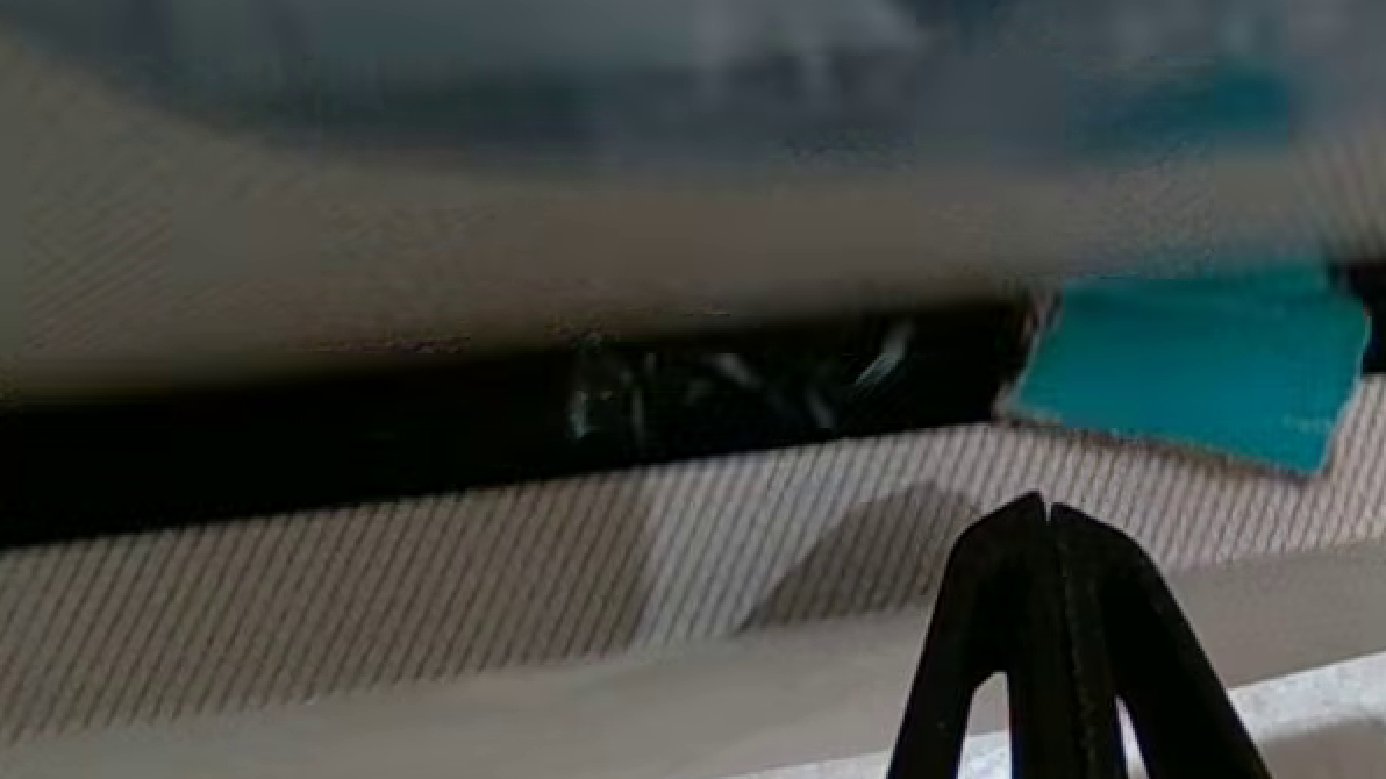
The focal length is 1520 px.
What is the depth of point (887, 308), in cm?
13.6
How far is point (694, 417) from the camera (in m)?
0.137
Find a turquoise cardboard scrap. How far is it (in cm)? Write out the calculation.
Pixel: (1201, 359)
Edge pixels: (1050, 319), (1356, 378)
Size in pixels = sqrt((1356 - 1050)^2 + (378 - 319)^2) = 312 px
Actual size ≈ 2.7 cm
Distance from the camera = focal length * actual size / size in pixels = 1520 * 2.7 / 312 = 13.2 cm
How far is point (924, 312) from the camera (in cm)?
13.7
